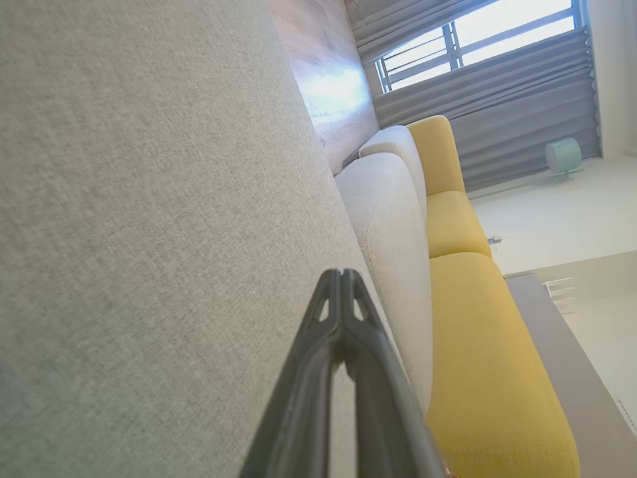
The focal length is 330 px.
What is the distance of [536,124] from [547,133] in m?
0.146

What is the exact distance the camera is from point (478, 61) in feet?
10.094

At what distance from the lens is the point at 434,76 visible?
3.218 meters

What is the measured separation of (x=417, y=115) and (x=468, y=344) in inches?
115.13

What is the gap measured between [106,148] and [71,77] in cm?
2.9

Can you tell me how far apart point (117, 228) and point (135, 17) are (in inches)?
4.55

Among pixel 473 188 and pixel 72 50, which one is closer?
pixel 72 50

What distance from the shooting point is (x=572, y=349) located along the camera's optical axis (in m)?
1.197

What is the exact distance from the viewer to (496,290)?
127.7 cm

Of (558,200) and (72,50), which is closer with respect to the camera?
(72,50)

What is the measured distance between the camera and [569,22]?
2821 millimetres

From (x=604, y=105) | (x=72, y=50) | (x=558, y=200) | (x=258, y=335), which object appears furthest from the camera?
(x=604, y=105)

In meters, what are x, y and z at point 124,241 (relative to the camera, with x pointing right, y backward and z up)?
(-0.078, -0.134, -0.001)

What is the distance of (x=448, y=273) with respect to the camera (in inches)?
59.10

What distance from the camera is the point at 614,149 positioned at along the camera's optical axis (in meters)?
2.931

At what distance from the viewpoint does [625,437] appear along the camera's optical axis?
2.742 ft

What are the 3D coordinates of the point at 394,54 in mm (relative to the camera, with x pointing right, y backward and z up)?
(782, -3347, 1898)

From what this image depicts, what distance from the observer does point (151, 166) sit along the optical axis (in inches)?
6.09

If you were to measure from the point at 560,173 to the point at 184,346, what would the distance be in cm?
350.6

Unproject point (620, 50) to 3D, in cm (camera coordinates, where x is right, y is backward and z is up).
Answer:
(267.8, -265.6, 168.9)

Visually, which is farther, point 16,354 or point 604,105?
point 604,105

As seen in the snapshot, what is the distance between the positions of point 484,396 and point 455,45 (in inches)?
135.20

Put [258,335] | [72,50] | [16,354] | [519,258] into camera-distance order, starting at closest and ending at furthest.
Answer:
[16,354] → [72,50] → [258,335] → [519,258]
